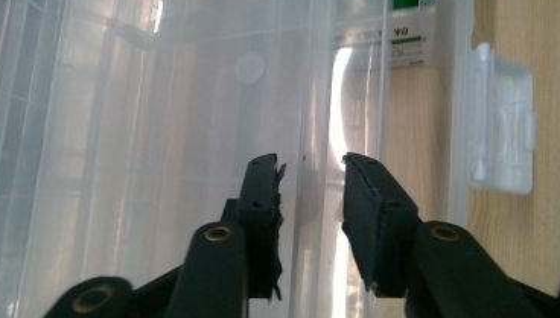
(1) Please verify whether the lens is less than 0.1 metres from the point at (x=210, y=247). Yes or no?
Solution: Yes
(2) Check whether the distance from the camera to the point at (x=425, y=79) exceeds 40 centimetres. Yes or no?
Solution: No
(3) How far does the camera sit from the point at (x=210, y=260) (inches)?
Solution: 2.5
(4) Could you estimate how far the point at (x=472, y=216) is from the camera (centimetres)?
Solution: 22.4
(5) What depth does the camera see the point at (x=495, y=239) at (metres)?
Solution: 0.218
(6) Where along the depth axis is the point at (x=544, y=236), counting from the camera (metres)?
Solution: 0.208
